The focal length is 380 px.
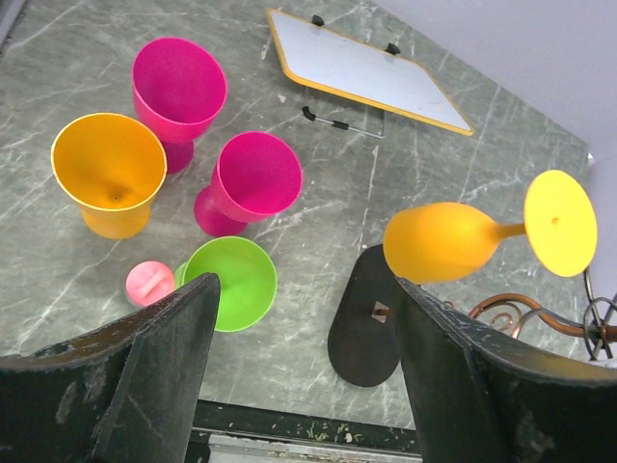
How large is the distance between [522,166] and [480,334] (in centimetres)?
84.4

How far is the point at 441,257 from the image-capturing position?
1.114 ft

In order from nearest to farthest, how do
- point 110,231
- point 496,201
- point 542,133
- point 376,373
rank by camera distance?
point 110,231 → point 376,373 → point 496,201 → point 542,133

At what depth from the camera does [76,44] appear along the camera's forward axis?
1.499ft

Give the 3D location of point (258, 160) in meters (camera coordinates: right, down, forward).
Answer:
(-0.052, -0.078, 0.400)

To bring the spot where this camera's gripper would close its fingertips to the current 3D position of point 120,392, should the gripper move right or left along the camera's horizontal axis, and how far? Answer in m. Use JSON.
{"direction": "left", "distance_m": 0.037}

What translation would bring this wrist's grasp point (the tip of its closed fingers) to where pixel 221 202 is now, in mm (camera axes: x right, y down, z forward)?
(-85, -50, 218)

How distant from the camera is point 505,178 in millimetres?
770

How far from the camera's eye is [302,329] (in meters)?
0.527

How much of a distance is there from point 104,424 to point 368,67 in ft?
1.892

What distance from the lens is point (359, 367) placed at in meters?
0.540

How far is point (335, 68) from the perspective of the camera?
49.4 centimetres

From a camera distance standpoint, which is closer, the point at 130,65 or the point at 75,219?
the point at 75,219

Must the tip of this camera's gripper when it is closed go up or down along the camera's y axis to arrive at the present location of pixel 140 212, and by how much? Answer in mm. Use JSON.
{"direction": "up", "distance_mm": 38}

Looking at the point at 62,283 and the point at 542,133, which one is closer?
the point at 62,283

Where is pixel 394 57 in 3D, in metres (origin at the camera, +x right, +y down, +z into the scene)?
(0.151, -0.305, 0.649)

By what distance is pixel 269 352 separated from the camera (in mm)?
502

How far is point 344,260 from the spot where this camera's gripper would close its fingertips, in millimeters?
429

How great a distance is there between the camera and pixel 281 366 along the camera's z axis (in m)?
0.506

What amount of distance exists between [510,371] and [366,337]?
1.674 feet

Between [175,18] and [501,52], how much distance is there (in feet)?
1.978

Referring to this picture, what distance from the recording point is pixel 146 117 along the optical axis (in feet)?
1.125

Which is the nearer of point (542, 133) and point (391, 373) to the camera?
point (391, 373)

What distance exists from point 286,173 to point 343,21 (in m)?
0.405

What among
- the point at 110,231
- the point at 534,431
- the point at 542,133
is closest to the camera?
the point at 534,431

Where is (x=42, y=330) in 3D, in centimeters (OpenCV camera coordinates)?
(-28.4, 10.3, 40.0)
